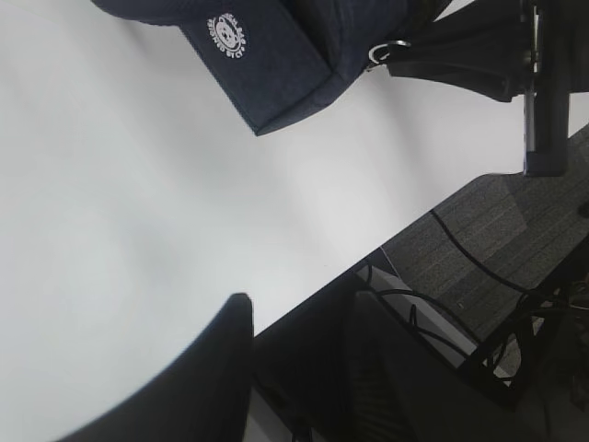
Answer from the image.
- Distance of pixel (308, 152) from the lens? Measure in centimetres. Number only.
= 42.4
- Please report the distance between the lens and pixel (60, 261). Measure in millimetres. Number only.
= 363
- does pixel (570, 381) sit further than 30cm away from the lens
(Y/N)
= Y
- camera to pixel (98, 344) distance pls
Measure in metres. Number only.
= 0.373
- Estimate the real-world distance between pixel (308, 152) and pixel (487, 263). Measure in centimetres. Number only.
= 124.7
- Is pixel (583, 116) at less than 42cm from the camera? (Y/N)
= N
